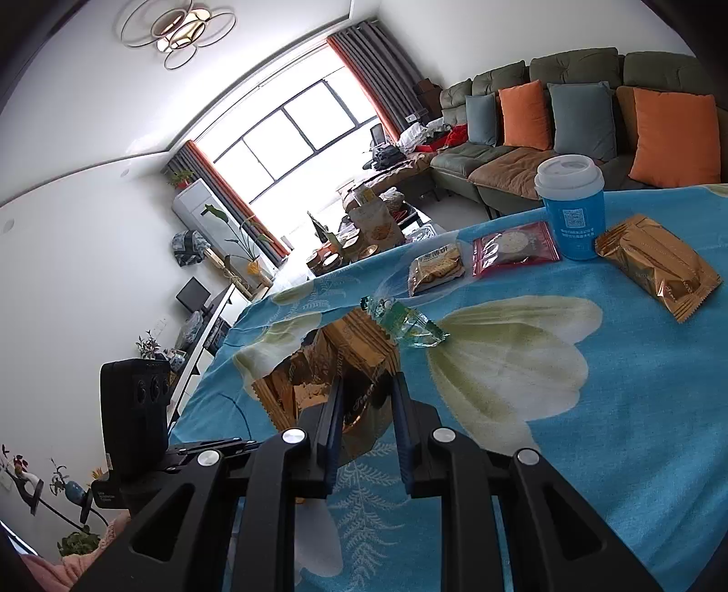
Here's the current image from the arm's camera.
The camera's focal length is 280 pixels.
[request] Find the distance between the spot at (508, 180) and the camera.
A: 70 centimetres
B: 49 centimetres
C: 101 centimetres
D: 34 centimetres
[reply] C
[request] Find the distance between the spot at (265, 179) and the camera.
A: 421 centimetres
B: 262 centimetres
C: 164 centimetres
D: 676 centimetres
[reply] A
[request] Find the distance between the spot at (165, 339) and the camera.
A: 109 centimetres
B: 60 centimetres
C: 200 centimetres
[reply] C
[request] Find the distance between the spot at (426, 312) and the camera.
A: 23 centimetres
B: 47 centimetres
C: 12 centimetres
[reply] A
